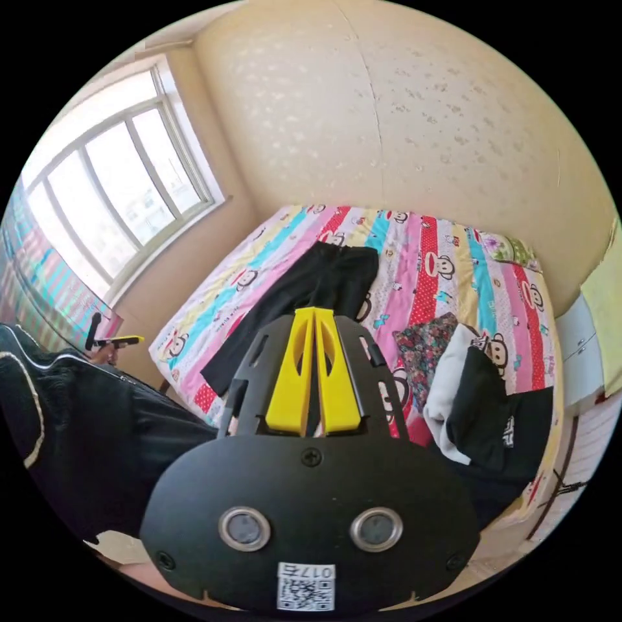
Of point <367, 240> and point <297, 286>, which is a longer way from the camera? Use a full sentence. Of point <367, 240> and point <297, 286>, the camera is farther from point <367, 240>.
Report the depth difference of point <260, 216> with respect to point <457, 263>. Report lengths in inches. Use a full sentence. The distance from the camera to point <260, 216> minus the distance to point <457, 263> comes out to 38.5 inches.
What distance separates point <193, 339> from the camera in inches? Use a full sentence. By my estimate, point <193, 339> is 30.7 inches from the camera.
